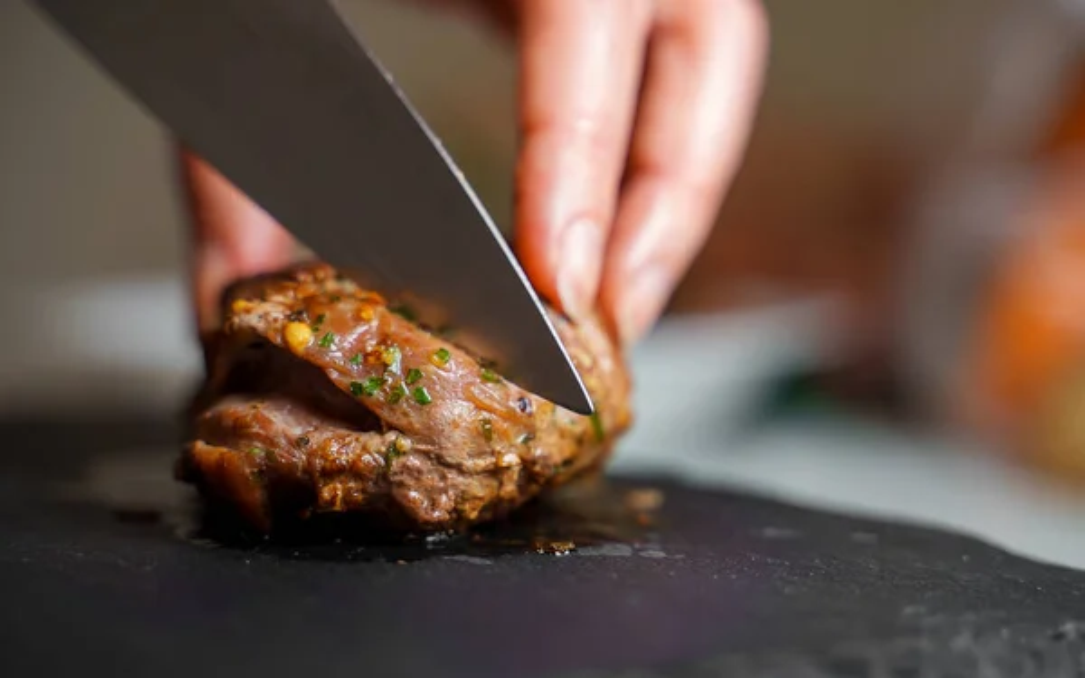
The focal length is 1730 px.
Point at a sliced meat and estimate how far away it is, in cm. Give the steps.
Pixel: (380, 413)
Endpoints: (203, 395), (619, 434)
Span in pixels = √((619 − 203)² + (434 − 395)²) = 418 px
True span ≈ 6.3 cm
Distance from the camera = focal length × true span ÷ span in pixels = 1730 × 6.3 ÷ 418 = 26.1 cm
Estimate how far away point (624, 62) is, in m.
0.318
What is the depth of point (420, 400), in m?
0.257
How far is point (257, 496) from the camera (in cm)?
25.9
